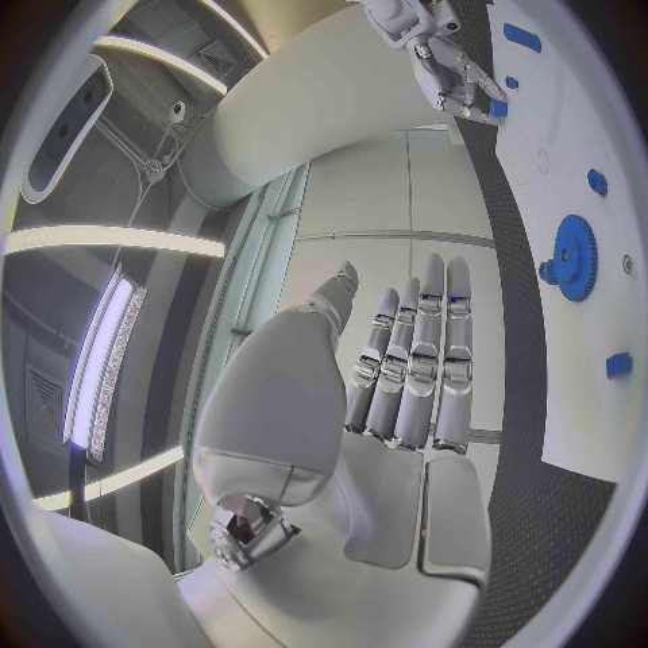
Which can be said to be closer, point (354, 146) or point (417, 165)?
point (417, 165)

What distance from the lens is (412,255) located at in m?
1.047

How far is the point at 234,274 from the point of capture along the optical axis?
5.153 ft

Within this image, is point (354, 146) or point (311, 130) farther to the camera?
point (354, 146)

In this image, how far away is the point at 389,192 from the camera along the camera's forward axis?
47.58 inches

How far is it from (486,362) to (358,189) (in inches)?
52.46

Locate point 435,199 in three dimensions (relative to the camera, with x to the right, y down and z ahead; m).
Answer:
(0.756, -0.712, 1.054)

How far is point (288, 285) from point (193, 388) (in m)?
1.072

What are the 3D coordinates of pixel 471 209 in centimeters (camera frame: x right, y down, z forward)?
(97.7, -62.8, 93.4)

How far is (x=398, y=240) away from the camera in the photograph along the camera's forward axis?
1093mm

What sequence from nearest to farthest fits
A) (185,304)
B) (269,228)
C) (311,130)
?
1. (311,130)
2. (185,304)
3. (269,228)

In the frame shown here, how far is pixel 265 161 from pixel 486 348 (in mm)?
1890

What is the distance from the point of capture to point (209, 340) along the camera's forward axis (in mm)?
1414

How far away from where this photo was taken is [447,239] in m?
0.976

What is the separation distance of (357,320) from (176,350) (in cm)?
158.6

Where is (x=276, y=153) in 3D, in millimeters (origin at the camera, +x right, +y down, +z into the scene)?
(-418, -1116, 1213)

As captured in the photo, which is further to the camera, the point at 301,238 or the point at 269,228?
the point at 269,228

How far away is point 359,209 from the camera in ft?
4.190

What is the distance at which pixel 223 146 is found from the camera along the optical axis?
1.069 meters

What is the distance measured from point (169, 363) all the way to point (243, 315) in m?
0.814

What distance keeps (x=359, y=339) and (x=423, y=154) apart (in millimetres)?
1379

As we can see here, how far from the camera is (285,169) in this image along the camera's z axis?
1396mm

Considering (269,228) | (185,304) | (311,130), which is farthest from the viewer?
(269,228)
